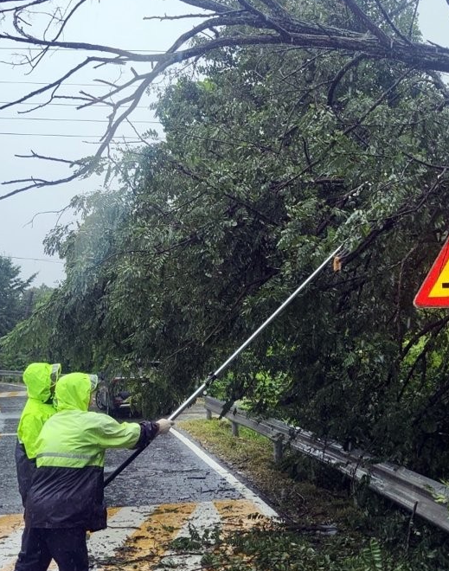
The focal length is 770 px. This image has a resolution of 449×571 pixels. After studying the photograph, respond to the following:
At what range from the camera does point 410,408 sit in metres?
6.39

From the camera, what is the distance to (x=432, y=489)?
196 inches

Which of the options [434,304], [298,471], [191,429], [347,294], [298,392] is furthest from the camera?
[191,429]

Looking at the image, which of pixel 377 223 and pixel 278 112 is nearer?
pixel 377 223

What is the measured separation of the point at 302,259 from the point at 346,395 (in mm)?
1915

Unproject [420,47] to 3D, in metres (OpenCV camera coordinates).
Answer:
(1.33, -1.62, 5.17)

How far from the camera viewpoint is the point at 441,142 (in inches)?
230

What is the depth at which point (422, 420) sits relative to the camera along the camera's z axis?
627cm

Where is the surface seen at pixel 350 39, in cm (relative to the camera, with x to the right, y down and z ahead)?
(88, -170, 527)

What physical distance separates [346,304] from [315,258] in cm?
106

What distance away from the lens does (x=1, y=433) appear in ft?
51.7

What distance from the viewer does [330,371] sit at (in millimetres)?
6962

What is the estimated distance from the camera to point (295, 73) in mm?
6960

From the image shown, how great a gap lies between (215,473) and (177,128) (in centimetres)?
452

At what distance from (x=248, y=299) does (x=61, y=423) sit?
1.88 metres

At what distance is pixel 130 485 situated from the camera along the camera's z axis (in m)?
9.50

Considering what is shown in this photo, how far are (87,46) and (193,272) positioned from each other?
2.57 meters

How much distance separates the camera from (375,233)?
520cm

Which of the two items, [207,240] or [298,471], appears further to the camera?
[298,471]

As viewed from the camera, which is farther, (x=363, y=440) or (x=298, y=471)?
(x=298, y=471)

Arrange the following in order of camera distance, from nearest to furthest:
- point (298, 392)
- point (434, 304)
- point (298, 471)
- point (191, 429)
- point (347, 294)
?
point (434, 304)
point (347, 294)
point (298, 392)
point (298, 471)
point (191, 429)

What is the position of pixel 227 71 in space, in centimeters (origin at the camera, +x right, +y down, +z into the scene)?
(5, -291, 1037)

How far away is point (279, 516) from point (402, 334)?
216cm
